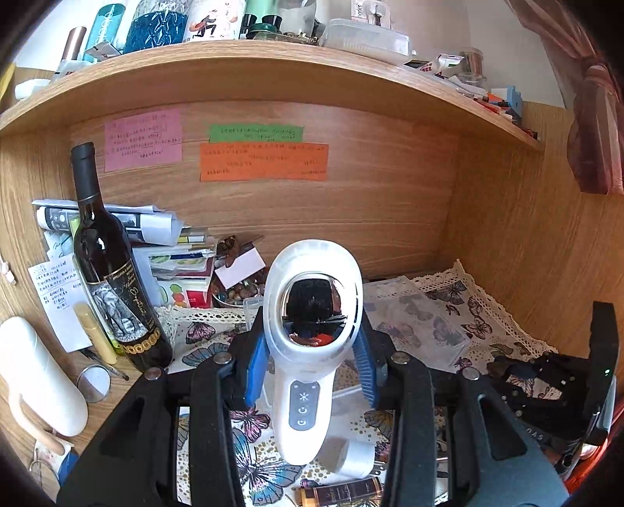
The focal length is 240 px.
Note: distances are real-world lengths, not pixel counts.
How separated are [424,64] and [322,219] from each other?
0.31 metres

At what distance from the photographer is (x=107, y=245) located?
0.560ft

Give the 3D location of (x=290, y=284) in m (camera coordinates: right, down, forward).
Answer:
(-0.009, 0.014, 0.100)

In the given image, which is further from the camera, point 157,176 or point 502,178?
point 502,178

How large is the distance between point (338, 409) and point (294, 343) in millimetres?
206

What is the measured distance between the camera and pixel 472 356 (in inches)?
11.85

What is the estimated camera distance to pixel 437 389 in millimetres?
62

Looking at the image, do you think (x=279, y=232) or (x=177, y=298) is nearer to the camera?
(x=177, y=298)

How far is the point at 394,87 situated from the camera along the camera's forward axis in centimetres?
16.4

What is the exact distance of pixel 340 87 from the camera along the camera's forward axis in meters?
0.20

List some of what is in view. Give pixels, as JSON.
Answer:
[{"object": "wine bottle", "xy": [105, 265]}]

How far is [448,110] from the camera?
0.20m

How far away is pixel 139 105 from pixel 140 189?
14.3 cm

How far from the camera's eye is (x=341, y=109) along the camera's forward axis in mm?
341

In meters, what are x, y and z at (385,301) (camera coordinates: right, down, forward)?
(0.136, 0.093, 0.426)

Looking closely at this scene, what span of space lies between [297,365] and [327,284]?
0.04 m

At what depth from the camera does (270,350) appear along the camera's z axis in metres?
0.10

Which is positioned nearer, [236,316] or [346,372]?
[346,372]
